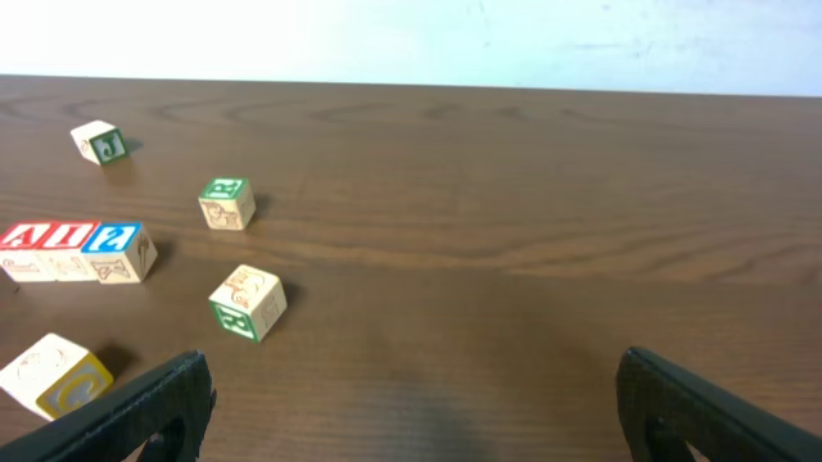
Looking at this frame, how far are the fingertips from the red-edged block at (23, 238)? (Unit: mm)
317
